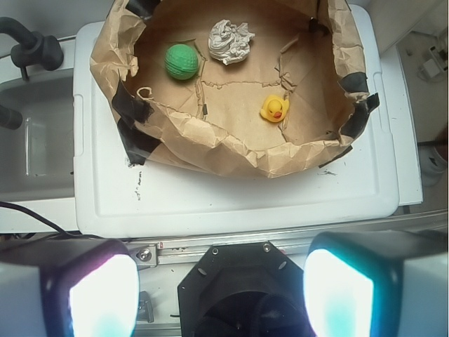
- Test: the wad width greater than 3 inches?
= no
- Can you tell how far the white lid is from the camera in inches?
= 11.3
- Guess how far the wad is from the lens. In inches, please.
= 10.8
